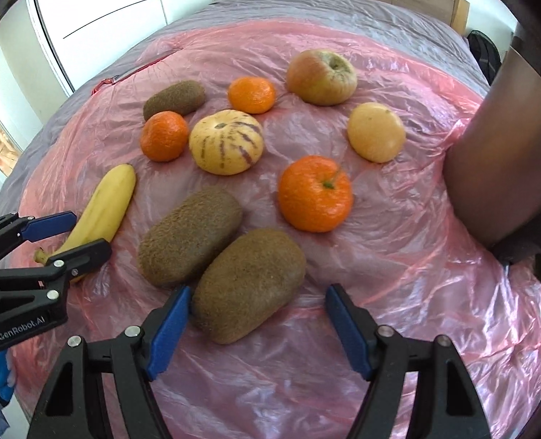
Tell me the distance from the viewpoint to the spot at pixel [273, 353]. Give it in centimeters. Approx. 9.7 cm
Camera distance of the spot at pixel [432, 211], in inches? Approx. 5.3 in
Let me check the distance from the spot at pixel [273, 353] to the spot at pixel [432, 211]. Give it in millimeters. Approx. 148 mm
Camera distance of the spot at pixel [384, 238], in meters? Approx. 0.129 m
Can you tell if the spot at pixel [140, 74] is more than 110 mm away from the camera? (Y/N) Y
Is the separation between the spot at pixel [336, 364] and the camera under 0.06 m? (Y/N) N
